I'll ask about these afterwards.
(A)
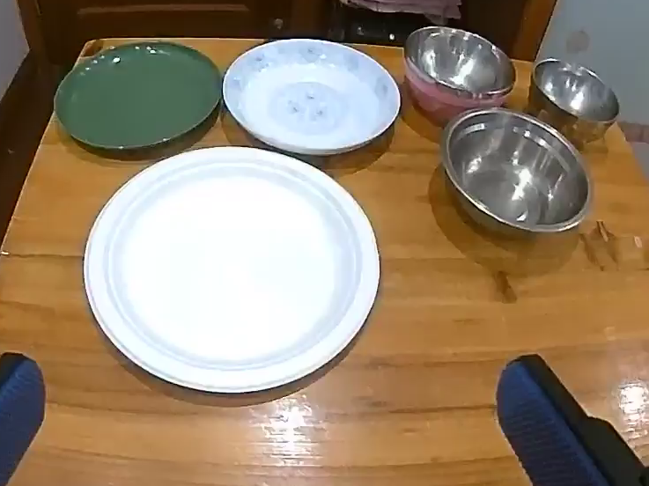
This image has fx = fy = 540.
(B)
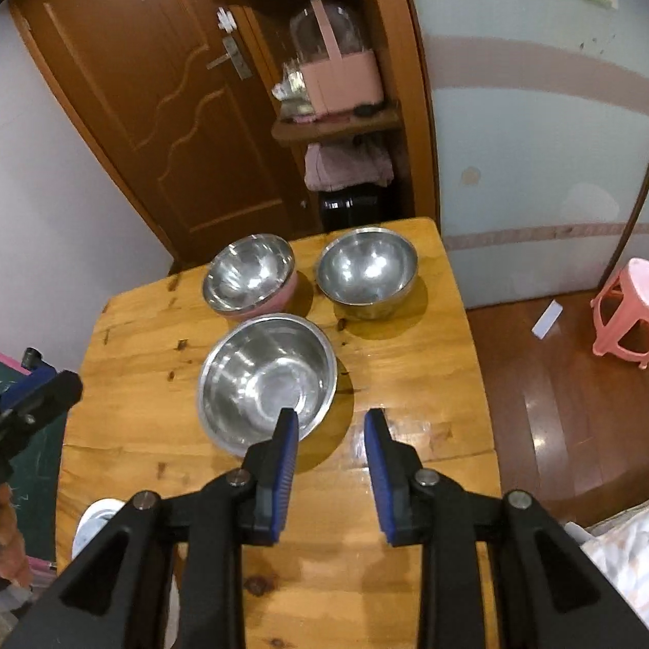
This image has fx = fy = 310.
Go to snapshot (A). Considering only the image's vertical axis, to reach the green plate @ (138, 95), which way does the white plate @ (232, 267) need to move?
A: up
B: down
A
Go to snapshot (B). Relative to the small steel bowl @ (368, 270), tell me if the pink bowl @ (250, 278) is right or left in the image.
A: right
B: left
B
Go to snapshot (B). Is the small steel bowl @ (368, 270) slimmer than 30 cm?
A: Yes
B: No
A
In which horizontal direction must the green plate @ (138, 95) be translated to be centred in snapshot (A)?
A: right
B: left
A
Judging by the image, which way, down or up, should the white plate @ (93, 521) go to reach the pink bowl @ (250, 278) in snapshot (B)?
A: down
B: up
B
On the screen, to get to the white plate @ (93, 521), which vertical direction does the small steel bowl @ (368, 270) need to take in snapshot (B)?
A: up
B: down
B
